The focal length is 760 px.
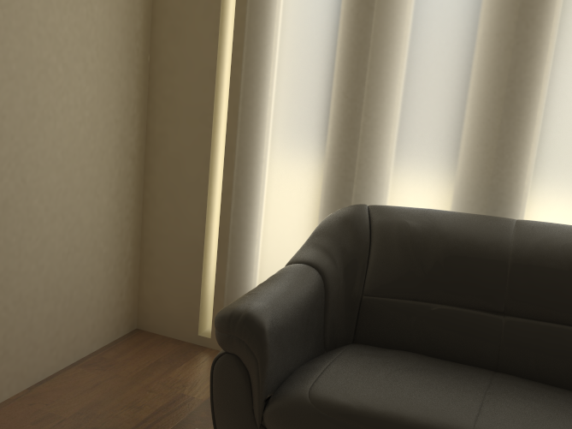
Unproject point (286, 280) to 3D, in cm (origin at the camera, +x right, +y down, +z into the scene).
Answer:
(0, 23, 266)

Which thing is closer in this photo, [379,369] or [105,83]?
[379,369]

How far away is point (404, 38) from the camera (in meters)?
3.01

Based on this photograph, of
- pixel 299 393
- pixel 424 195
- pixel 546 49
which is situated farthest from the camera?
pixel 424 195

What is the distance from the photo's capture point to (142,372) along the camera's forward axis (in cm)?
330

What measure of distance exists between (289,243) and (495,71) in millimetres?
1122

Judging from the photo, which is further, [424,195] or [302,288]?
[424,195]

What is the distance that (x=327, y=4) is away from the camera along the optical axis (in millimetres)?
3102

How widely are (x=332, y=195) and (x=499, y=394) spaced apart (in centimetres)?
119

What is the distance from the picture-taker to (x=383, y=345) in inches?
110

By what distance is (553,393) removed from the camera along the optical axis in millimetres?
2413

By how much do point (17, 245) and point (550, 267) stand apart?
1934mm

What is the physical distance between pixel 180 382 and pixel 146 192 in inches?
36.8

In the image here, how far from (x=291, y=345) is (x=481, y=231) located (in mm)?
802

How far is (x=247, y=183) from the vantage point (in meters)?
3.38

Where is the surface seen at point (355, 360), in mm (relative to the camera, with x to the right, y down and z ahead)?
(231, 488, 2527)

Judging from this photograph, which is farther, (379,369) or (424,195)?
(424,195)

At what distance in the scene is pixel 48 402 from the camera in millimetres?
2970

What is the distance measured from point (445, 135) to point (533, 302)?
777 millimetres

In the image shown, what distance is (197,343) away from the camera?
3660mm

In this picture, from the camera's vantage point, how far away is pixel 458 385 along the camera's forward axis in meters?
2.37

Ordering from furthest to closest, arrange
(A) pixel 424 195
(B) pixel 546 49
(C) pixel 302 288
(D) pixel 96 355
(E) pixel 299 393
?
(D) pixel 96 355 > (A) pixel 424 195 > (B) pixel 546 49 > (C) pixel 302 288 > (E) pixel 299 393

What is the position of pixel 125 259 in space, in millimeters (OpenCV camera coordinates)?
(-764, 215, 3583)
